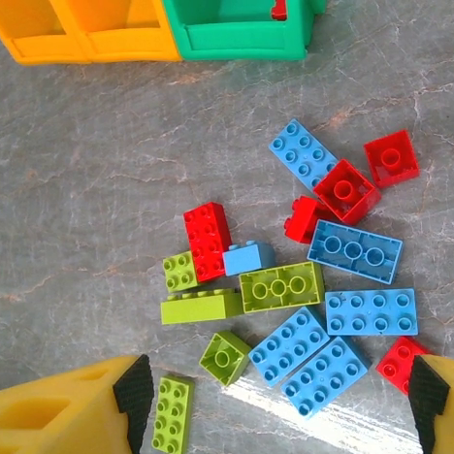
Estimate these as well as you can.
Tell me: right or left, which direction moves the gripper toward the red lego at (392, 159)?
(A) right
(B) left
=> A
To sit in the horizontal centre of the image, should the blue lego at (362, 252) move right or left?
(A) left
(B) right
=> A
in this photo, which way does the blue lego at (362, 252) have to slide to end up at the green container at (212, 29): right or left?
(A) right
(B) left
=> B
